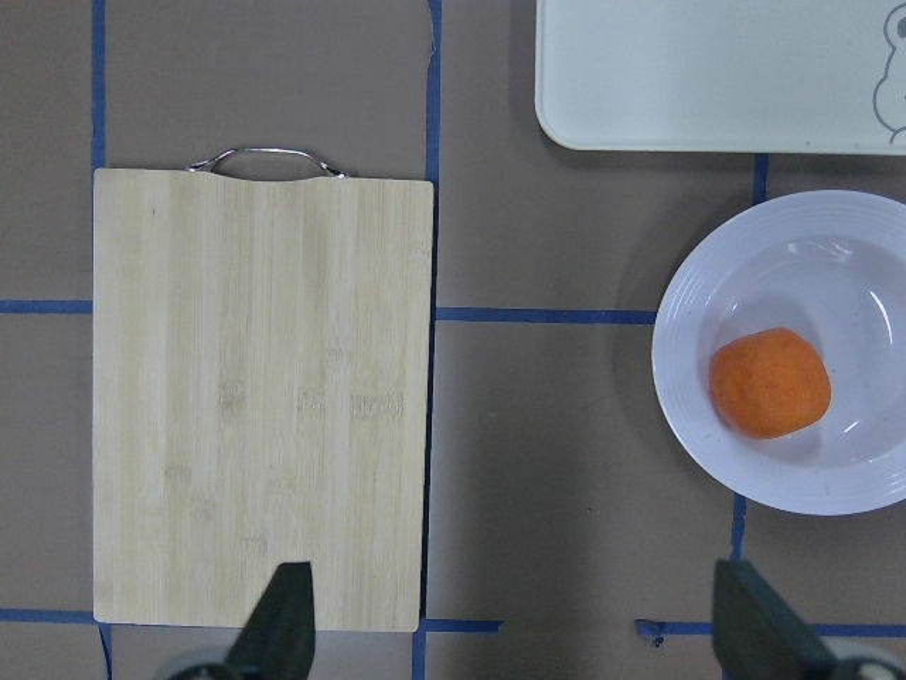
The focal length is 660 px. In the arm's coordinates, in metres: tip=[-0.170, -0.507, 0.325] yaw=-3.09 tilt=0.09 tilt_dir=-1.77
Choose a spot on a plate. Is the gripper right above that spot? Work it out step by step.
Plate: pixel (810, 262)
Where the gripper would land: (468, 408)
Offset right in the image ≈ 0.246 m
Offset up in the image ≈ 0.101 m
Image right, in the arm's axes = (cos(yaw), sin(yaw)) = (cos(-3.09), sin(-3.09)) = (-0.999, -0.052)
Image up, in the arm's axes = (-sin(yaw), cos(yaw)) = (0.052, -0.999)
Move = offset right × image right + offset up × image up = 0.246 × (-0.999, -0.052) + 0.101 × (0.052, -0.999) = (-0.241, -0.114) m
Target = tip + move = (-0.170, -0.507) + (-0.241, -0.114) = (-0.411, -0.621) m
Length of the move = √((-0.241)² + (-0.114)²) = 0.267 m
Lined up (within 0.02 m)? 0.267 ≥ 0.02, so no
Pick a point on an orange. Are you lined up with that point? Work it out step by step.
Orange: pixel (769, 383)
Where the gripper would land: (468, 408)
Offset right in the image ≈ 0.206 m
Offset up in the image ≈ 0.017 m
Image right, in the arm's axes = (cos(yaw), sin(yaw)) = (cos(-3.09), sin(-3.09)) = (-0.999, -0.052)
Image up, in the arm's axes = (-sin(yaw), cos(yaw)) = (0.052, -0.999)
Move = offset right × image right + offset up × image up = 0.206 × (-0.999, -0.052) + 0.017 × (0.052, -0.999) = (-0.205, -0.028) m
Target = tip + move = (-0.170, -0.507) + (-0.205, -0.028) = (-0.375, -0.535) m
Length of the move = √((-0.205)² + (-0.028)²) = 0.207 m
Lined up (within 0.02 m)? 0.207 ≥ 0.02, so no
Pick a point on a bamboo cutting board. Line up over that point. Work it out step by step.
Bamboo cutting board: pixel (262, 308)
Where the gripper would land: (468, 408)
Offset right in the image ≈ -0.144 m
Offset up in the image ≈ 0.077 m
Image right, in the arm's axes = (cos(yaw), sin(yaw)) = (cos(-3.09), sin(-3.09)) = (-0.999, -0.052)
Image up, in the arm's axes = (-sin(yaw), cos(yaw)) = (0.052, -0.999)
Move = offset right × image right + offset up × image up = -0.144 × (-0.999, -0.052) + 0.077 × (0.052, -0.999) = (0.148, -0.069) m
Target = tip + move = (-0.170, -0.507) + (0.148, -0.069) = (-0.022, -0.576) m
Length of the move = √(0.148² + (-0.069)²) = 0.163 m
Lined up before moving (within 0.02 m)? 0.163 ≥ 0.02, so no
